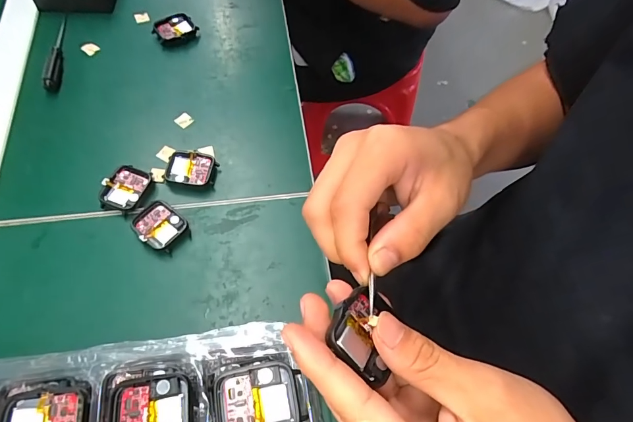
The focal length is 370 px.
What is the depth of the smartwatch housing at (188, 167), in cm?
35.3
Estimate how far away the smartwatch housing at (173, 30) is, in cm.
43.1
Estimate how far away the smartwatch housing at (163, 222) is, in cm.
32.6
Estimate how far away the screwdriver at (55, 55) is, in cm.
41.2
